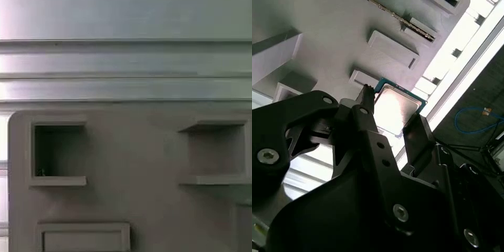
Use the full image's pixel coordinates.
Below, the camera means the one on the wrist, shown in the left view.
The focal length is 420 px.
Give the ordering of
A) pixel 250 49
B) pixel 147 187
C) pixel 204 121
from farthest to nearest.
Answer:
pixel 250 49
pixel 147 187
pixel 204 121

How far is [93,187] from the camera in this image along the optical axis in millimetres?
265

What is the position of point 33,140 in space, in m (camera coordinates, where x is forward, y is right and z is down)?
(0.224, -0.051, 0.008)

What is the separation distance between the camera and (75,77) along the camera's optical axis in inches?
11.01

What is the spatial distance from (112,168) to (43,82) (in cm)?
7.2

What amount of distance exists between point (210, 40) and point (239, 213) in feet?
0.38

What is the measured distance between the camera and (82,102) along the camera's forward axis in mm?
278

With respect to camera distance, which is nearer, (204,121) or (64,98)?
(204,121)

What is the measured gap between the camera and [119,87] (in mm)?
282

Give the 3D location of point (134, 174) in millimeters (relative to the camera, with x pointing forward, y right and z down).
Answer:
(270, 5, 31)

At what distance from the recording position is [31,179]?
0.723 feet

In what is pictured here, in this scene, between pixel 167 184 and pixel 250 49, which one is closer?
pixel 167 184

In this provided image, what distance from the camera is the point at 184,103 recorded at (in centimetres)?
28.8

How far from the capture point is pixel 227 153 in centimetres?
26.5

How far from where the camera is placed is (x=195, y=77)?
291 mm

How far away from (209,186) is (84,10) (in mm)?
141

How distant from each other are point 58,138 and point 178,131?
0.250ft
